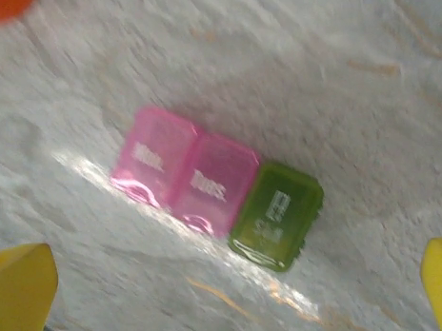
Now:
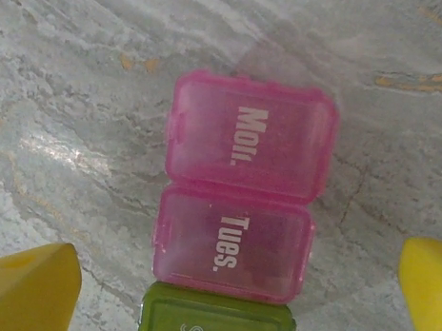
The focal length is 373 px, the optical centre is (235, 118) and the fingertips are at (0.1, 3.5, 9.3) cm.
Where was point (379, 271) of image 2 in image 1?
[339, 195]
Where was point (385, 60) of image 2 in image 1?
[354, 51]
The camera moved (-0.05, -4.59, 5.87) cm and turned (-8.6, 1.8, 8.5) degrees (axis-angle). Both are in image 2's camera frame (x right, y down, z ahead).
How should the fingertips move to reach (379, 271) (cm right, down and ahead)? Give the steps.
Same point in image 1: (339, 195)
Lens distortion: small
With the camera's turn undone = (339, 195) rotated by (8.6, -1.8, -8.5) degrees = (331, 123)
Shift in y = 123 - 271 = -148 px
Pixels from centre = 123 - 118 = 5 px
Depth = (focal length * move down - pixels from centre * move ahead) / shift = (373 * (-4.59) - 5 * 5.87) / (-148) = (-1712.07 - 29.35) / (-148) = -1741.42 / (-148) = 11.8 cm
Right of the camera = (x - centre x) * depth / focal length = (379 - 235) * 11.8 / 373 = 4.6 cm
Down from the camera = (y - centre y) * depth / focal length = (271 - 118) * 11.8 / 373 = 4.8 cm
From the fingertips = (right, down, depth) - fingertips = (4.6, 4.8, 11.8) - (0.1, 3.5, 9.3) = (4.5, 1.3, 2.5) cm
Is that point where the fingertips would close? no
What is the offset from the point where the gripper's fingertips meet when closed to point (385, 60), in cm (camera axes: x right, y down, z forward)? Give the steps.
Same point in image 1: (354, 51)
Lens distortion: small
With the camera's turn undone = (354, 51) rotated by (8.6, -1.8, -8.5) degrees = (330, -25)
Shift in y = -25 - 60 = -85 px
Pixels from centre = -25 - 118 = -143 px
Depth = (focal length * move down - pixels from centre * move ahead) / shift = (373 * (-4.59) - (-143) * 5.87) / (-85) = (-1712.07 - (-839.41)) / (-85) = -872.66 / (-85) = 10.3 cm
Right of the camera = (x - centre x) * depth / focal length = (385 - 235) * 10.3 / 373 = 4.1 cm
Down from the camera = (y - centre y) * depth / focal length = (60 - 118) * 10.3 / 373 = -1.6 cm
From the fingertips = (right, down, depth) - fingertips = (4.1, -1.6, 10.3) - (0.1, 3.5, 9.3) = (4.0, -5.1, 1.0) cm
Is that point where the fingertips would close? no
